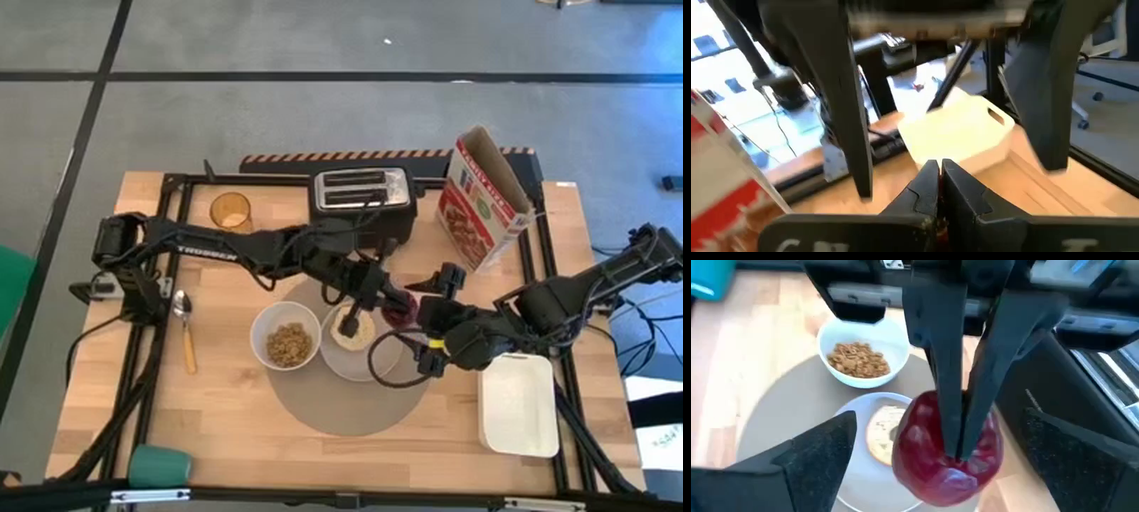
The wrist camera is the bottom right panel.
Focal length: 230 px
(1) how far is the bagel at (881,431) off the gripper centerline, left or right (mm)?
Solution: Just about 63 mm left.
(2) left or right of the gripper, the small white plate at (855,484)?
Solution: Confirmed: left.
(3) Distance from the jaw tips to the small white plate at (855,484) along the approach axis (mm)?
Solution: Approx. 160 mm.
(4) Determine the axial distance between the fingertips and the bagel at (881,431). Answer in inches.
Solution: About 8.5 in along the axis.
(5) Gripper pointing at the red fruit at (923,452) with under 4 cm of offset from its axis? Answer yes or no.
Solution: yes
